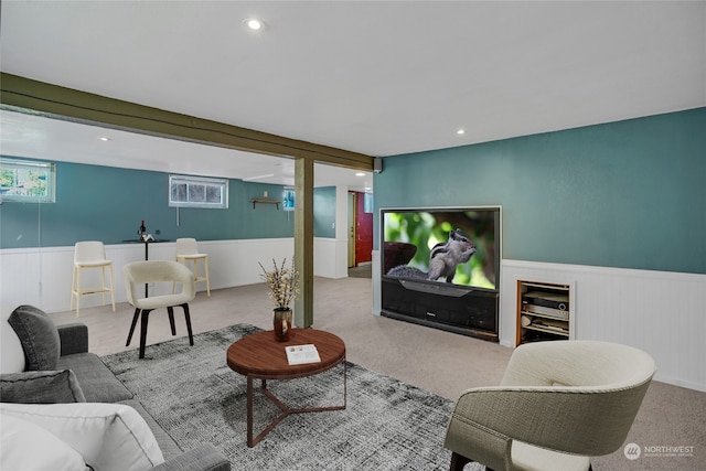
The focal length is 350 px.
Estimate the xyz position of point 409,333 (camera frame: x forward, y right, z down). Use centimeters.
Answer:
(411, 68, 117)

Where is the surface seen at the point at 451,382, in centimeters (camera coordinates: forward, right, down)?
(284, 81, 120)

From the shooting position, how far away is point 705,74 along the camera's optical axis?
217cm

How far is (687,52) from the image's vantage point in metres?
1.90

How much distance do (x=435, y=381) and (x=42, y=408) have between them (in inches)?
100

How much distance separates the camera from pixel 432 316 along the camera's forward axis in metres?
4.31

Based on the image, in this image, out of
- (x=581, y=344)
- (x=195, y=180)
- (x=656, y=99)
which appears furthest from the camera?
(x=195, y=180)

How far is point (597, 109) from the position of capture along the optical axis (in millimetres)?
2830

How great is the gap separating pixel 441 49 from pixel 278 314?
6.61 ft

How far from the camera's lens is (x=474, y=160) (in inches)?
160

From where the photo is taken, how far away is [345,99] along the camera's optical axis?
2666mm

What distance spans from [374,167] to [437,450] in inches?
147

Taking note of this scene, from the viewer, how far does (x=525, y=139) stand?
144 inches

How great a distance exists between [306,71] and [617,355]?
2.20 metres

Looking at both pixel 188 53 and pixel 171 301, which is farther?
pixel 171 301

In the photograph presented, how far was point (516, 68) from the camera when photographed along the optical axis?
2.12 metres

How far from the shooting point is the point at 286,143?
3.89 metres

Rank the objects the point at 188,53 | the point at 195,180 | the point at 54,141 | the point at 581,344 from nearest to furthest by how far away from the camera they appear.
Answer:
1. the point at 581,344
2. the point at 188,53
3. the point at 54,141
4. the point at 195,180

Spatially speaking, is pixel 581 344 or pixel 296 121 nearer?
pixel 581 344

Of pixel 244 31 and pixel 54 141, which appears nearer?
pixel 244 31

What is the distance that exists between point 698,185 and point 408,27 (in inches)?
110

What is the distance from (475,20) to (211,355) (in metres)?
3.40

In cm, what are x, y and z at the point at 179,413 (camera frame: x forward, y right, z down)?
(235, -118, 121)
